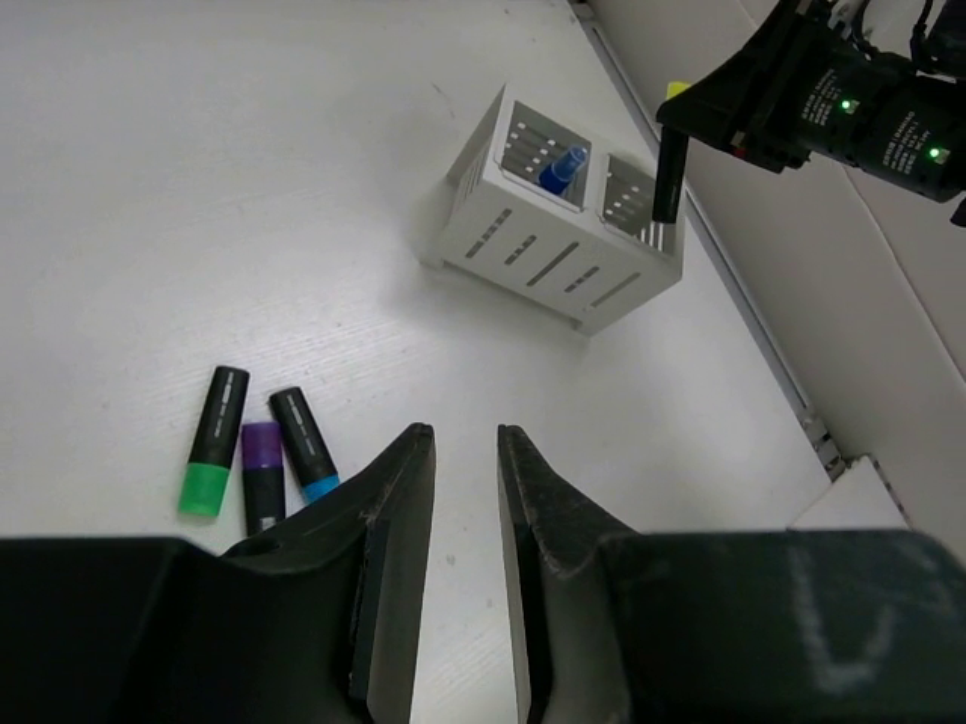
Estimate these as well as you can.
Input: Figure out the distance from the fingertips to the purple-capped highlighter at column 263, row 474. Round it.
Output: 12 inches.
